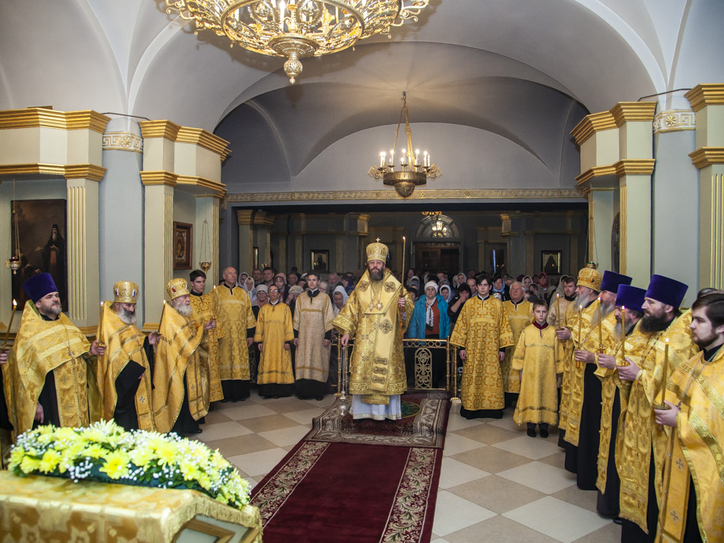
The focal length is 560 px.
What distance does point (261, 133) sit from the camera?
39.8ft

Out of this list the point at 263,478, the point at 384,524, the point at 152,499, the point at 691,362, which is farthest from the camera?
the point at 263,478

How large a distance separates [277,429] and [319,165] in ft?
26.2

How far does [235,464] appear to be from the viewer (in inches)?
194

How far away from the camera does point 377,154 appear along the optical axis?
12730 millimetres

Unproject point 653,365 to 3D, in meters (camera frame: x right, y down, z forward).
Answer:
(1.67, 0.54, 3.17)

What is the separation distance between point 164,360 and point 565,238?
47.1 ft

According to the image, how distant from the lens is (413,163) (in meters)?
9.72

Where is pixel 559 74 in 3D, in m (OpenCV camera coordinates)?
(2.68, -2.68, 7.55)

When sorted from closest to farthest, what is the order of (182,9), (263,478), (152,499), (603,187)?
(152,499) → (263,478) → (182,9) → (603,187)

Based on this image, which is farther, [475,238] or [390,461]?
[475,238]

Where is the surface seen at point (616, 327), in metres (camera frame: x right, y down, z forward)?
(1.82, 0.40, 3.97)

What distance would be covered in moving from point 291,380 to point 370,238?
1367 centimetres

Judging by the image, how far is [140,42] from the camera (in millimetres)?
6633

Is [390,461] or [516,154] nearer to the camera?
[390,461]

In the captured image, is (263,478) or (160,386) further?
(160,386)

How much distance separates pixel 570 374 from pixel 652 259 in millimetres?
1719

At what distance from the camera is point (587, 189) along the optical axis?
728 cm

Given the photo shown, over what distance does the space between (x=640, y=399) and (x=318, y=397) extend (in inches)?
190

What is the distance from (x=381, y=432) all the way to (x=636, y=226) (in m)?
3.45

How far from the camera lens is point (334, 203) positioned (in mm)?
12853

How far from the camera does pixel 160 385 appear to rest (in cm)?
555

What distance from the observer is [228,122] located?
1198 cm
